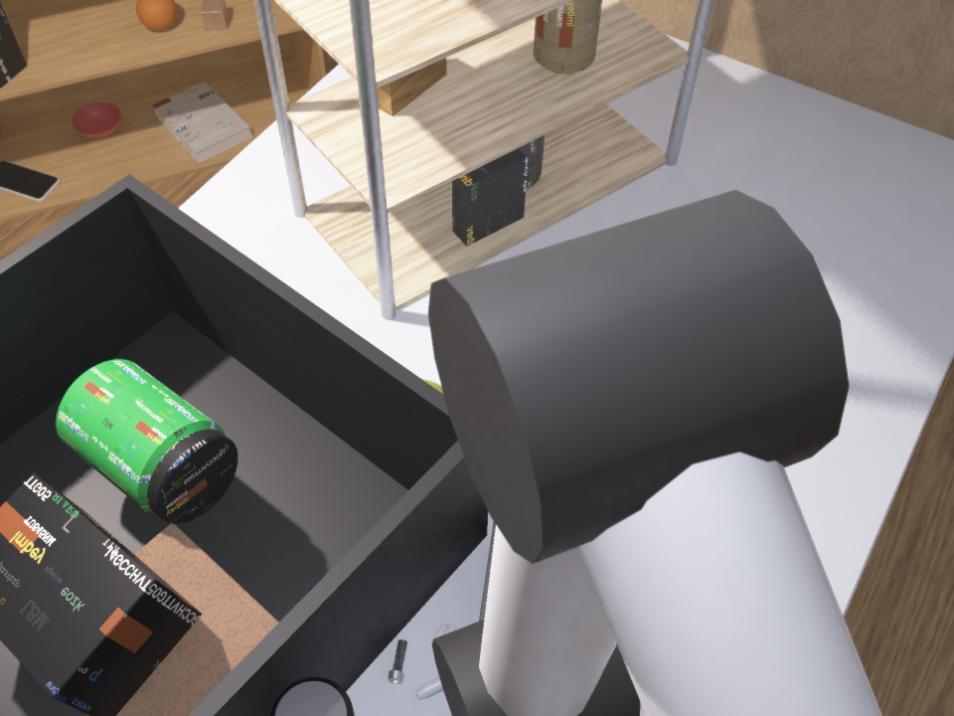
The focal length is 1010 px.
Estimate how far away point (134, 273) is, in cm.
91.7
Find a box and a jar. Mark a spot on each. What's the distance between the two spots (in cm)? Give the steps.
Box: at (489, 197), depth ≈ 100.4 cm
Jar: at (147, 441), depth ≈ 74.8 cm
Difference across the image ≈ 33.9 cm
Depth difference = 100.4 - 74.8 = 25.6 cm
Total distance = sqrt(difference across the image^2 + depth difference^2) = sqrt(33.9^2 + 25.6^2) = 42.5 cm
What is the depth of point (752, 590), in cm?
27.3
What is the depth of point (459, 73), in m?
0.993
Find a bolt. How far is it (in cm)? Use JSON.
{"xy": [398, 663], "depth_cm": 77.8}
